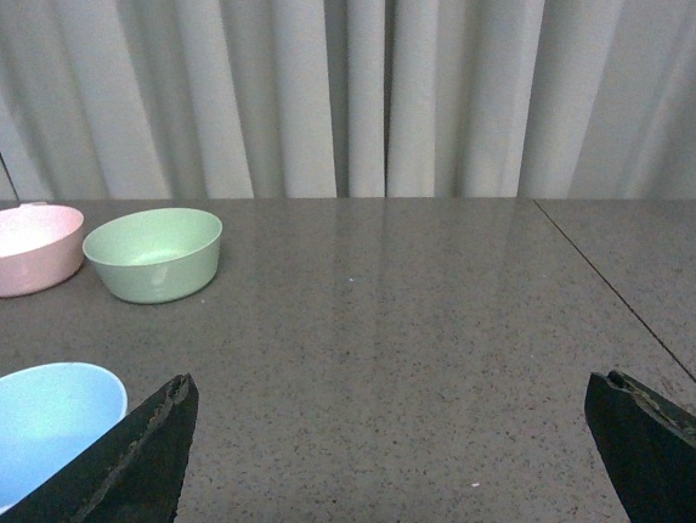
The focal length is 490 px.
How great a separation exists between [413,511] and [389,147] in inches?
18.20

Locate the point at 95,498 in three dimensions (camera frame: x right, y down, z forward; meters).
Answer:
(-0.034, 0.032, 0.063)

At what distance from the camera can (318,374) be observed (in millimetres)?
334

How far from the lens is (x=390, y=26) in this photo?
0.551m

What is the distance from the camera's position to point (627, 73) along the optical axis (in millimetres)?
588

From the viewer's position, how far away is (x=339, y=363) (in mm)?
344

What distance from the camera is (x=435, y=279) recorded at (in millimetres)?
451

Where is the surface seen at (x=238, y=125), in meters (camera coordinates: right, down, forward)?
(-0.135, -0.167, 0.597)

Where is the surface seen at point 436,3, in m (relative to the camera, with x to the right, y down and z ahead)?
(0.095, -0.277, 0.525)

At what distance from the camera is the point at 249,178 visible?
635mm

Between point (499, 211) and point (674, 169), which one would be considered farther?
point (674, 169)

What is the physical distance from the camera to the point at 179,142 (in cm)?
62.3

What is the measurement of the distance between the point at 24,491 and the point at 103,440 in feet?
0.684

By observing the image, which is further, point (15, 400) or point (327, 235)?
point (327, 235)

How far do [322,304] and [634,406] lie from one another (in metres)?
0.335

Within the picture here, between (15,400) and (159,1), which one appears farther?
(159,1)

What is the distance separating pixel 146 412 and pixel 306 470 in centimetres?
20.4

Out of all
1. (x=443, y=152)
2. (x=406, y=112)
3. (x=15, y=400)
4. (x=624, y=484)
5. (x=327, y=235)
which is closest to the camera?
(x=624, y=484)

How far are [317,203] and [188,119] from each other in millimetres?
191

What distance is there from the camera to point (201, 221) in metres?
0.475

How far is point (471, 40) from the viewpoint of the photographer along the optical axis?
568mm

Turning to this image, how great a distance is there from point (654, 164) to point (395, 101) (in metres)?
0.370

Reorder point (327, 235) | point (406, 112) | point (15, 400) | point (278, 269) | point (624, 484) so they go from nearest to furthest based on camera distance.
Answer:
point (624, 484)
point (15, 400)
point (278, 269)
point (327, 235)
point (406, 112)
